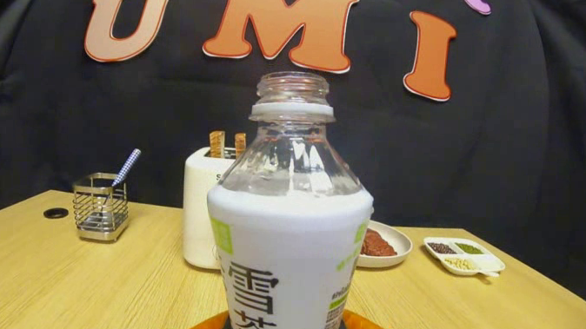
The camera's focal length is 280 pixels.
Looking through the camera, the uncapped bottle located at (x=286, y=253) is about 0.079 m away.
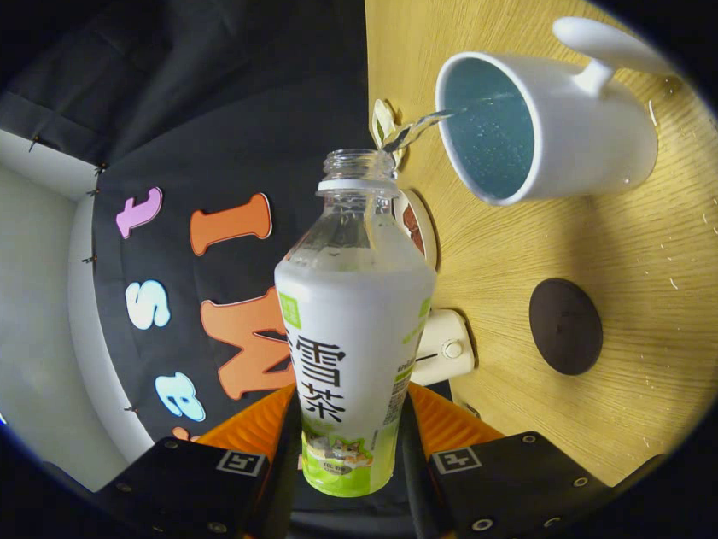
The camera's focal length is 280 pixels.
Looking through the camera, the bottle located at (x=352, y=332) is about 0.084 m away.
